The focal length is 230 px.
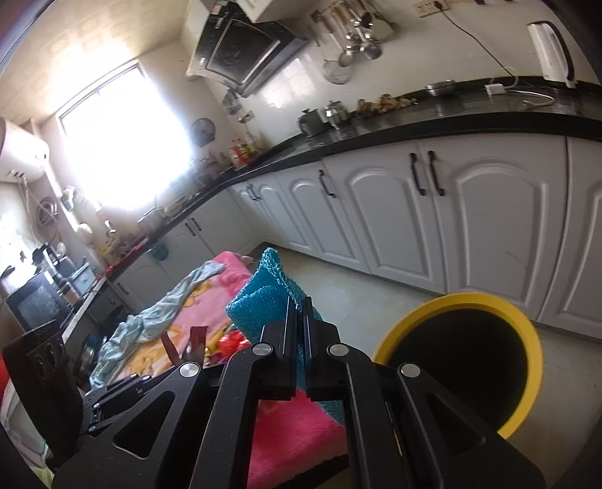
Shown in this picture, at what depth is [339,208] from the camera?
93.7 centimetres

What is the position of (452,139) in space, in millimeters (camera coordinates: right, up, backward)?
(352, 248, -402)

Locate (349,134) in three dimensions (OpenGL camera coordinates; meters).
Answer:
(0.166, 0.372, -0.683)

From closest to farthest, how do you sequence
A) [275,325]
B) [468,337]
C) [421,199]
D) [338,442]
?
[275,325] → [338,442] → [468,337] → [421,199]

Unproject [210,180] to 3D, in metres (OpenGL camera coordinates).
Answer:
(-0.897, 0.672, -2.151)

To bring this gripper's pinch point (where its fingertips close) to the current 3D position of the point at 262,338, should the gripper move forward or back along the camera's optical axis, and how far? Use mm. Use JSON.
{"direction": "back", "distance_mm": 37}

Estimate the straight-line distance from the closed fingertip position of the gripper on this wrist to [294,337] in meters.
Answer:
0.04

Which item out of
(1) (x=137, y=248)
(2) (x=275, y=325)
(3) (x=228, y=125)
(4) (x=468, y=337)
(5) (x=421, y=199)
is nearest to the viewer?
(2) (x=275, y=325)

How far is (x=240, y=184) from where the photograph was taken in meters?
1.59

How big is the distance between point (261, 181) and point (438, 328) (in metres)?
1.21

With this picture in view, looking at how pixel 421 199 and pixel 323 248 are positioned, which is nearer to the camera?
pixel 421 199

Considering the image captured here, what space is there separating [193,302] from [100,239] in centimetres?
188.4

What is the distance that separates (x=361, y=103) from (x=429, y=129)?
651mm

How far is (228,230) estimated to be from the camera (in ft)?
6.17

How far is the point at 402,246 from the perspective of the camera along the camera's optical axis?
791mm

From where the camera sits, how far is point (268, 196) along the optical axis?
4.535 feet

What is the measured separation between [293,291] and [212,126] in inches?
100.07

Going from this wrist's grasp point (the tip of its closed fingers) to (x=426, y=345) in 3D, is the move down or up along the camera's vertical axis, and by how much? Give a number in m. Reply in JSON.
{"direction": "down", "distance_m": 0.143}

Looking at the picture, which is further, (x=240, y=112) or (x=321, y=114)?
(x=240, y=112)

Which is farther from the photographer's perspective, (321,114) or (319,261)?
(319,261)

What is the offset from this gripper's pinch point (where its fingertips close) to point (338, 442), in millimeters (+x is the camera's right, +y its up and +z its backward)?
(47, -202, -74)

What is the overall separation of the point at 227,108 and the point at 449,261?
2.41 m

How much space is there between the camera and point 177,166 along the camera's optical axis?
2.01 meters

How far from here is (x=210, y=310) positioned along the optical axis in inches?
22.56

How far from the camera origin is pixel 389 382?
0.223 ft

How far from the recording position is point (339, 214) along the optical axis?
3.164ft

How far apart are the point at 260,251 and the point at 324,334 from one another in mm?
1952
